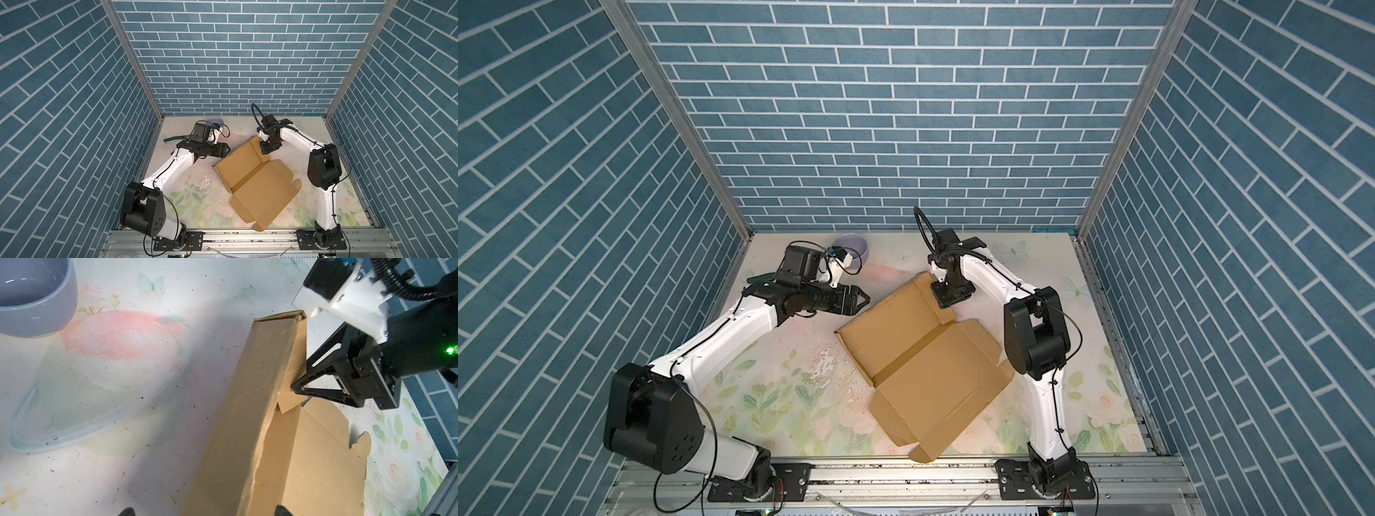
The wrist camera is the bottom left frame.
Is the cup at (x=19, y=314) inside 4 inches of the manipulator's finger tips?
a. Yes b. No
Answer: b
